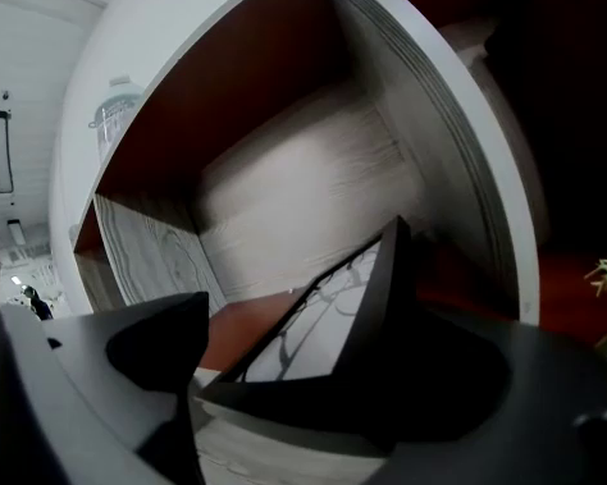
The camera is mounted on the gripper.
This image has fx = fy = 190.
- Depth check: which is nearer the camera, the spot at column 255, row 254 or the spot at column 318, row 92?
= spot at column 318, row 92
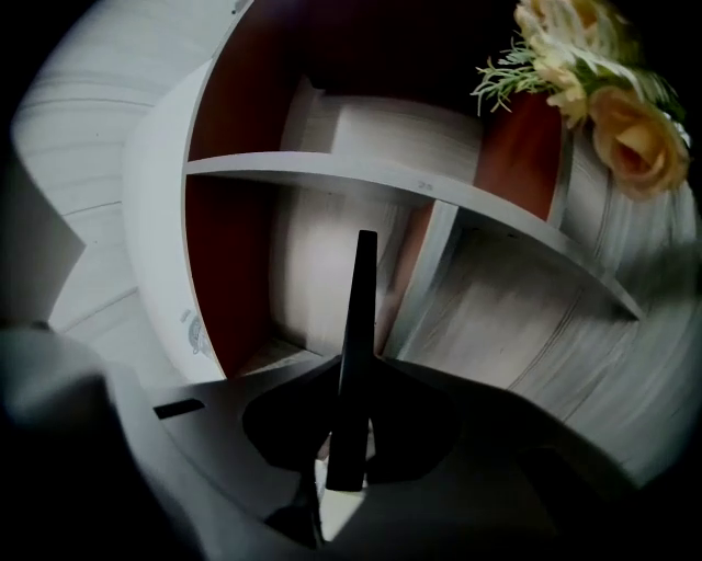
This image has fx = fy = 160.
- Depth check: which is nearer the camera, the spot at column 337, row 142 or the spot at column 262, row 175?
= spot at column 262, row 175
